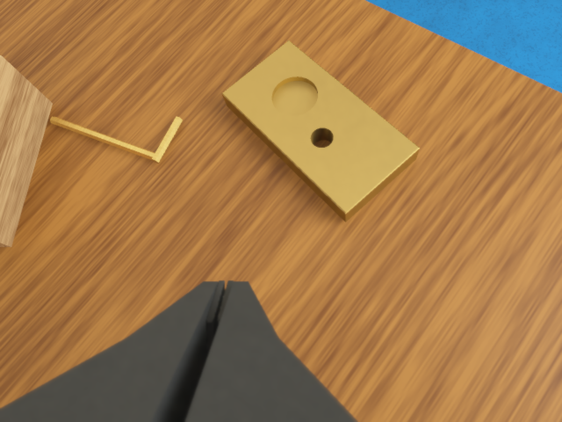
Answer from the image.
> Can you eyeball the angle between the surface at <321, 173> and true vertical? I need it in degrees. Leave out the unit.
90
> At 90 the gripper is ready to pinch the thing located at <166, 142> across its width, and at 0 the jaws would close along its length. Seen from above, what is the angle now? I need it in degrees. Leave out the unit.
24
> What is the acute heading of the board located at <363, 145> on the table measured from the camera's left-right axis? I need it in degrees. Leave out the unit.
49
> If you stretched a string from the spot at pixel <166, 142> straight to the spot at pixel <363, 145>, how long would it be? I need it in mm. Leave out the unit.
106
